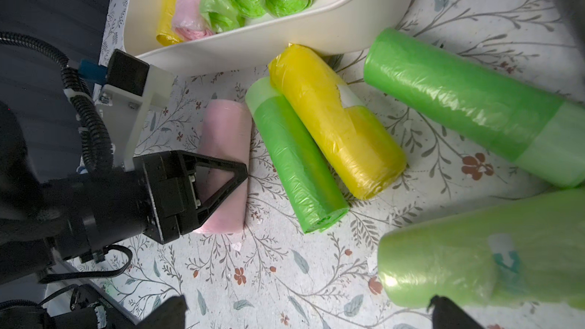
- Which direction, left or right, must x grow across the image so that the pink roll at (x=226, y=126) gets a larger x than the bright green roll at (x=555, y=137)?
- Left.
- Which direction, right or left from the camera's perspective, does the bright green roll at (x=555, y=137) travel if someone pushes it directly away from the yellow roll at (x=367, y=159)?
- Right.
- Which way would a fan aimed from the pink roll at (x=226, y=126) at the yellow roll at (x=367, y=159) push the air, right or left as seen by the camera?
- Right.
